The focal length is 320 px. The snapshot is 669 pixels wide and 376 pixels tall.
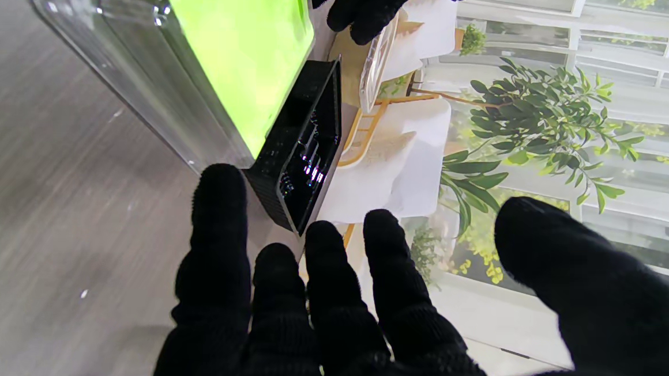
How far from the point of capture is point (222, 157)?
0.688ft

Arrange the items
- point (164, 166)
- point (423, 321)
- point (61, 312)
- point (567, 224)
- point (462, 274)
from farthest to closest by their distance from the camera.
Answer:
point (462, 274)
point (164, 166)
point (61, 312)
point (423, 321)
point (567, 224)

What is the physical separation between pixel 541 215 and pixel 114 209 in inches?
6.69

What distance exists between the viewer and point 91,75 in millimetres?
120

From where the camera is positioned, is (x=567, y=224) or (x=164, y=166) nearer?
(x=567, y=224)

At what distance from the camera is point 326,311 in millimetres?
99

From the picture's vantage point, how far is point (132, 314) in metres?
0.181

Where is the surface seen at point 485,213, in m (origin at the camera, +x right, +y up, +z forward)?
(0.258, -0.043, 0.537)

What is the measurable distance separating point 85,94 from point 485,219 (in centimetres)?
54.7

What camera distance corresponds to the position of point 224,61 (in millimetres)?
161

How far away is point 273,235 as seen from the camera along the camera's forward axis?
14.93 inches

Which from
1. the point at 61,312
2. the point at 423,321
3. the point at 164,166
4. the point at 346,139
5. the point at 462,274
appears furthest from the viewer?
the point at 346,139

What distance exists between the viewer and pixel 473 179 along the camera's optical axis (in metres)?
0.569

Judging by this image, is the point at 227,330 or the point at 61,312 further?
the point at 61,312

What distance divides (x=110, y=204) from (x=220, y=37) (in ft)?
0.311

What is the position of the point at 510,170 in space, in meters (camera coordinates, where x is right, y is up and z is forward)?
(0.321, 0.032, 0.571)

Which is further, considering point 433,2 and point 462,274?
point 433,2

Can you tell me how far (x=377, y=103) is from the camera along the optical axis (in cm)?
65.2

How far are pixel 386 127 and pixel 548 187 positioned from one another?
0.311 meters

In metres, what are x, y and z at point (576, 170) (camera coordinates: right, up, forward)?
(0.435, 0.031, 0.559)

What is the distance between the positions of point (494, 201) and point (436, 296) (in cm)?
19.6

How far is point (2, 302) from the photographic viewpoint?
11.2 centimetres

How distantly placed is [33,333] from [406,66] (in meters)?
0.703
